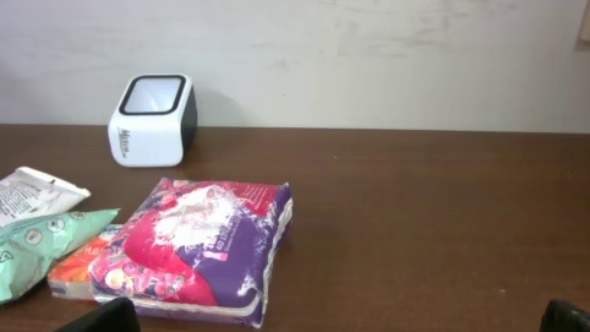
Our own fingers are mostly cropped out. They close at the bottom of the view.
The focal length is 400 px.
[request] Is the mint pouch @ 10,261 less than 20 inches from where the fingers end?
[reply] Yes.
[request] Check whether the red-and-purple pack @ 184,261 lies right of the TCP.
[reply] No.
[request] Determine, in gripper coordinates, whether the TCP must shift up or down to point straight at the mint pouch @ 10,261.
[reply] Down.
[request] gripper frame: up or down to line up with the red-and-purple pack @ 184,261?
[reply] Down.
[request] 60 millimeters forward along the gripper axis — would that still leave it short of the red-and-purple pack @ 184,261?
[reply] Yes.
